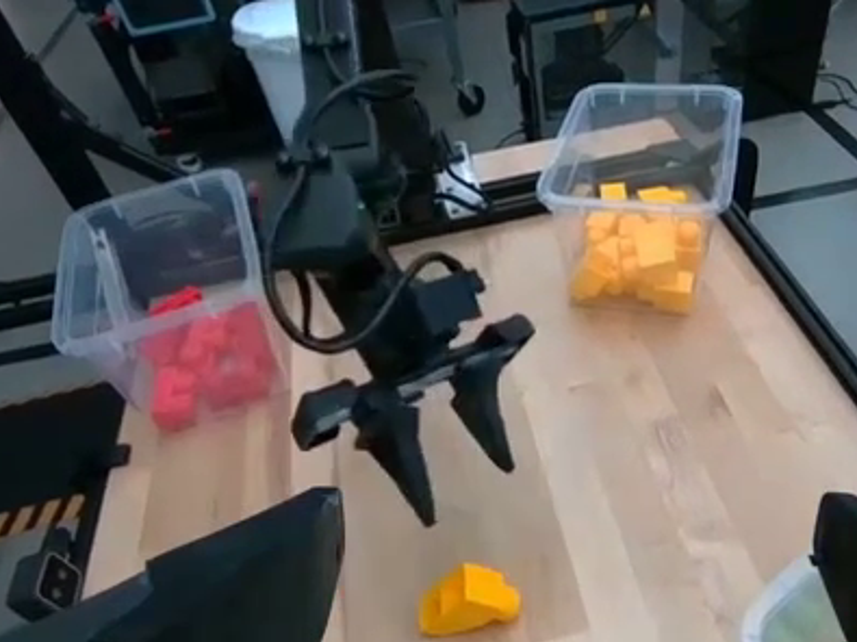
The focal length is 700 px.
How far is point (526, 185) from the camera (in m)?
0.944
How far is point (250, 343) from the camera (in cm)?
68.5
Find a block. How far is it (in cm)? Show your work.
Location: (469, 601)
Edges: (421, 600), (521, 600)
Span in pixels = 521 − 421 = 100 px
True span ≈ 7.8 cm
Distance from the camera = focal length × true span / span in pixels = 700 × 7.8 / 100 = 54.6 cm
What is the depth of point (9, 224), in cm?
276.4
